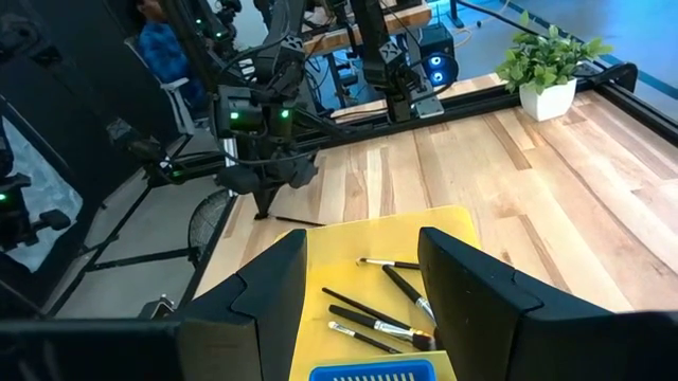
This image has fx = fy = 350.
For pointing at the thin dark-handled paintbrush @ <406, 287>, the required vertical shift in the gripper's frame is down.
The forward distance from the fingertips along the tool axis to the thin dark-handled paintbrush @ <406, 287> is 25.4 cm.
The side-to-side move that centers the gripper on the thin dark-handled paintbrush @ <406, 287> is 7.3 cm to the right.
